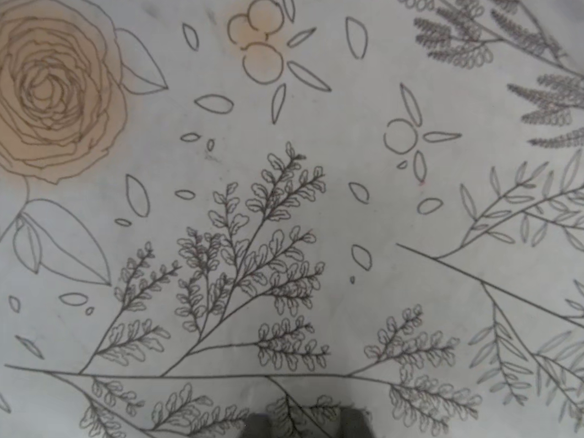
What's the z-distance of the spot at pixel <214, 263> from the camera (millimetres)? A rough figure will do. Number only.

93

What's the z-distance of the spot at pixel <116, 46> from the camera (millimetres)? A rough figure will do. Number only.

86

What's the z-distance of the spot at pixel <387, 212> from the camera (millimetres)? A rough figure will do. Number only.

93

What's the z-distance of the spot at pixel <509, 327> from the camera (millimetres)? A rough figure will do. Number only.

98

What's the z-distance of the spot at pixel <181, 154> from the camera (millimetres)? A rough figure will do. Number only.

89

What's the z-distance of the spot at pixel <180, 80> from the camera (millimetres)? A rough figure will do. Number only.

87

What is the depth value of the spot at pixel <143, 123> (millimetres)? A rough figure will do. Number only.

88

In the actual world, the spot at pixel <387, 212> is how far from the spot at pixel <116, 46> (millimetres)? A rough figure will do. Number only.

73

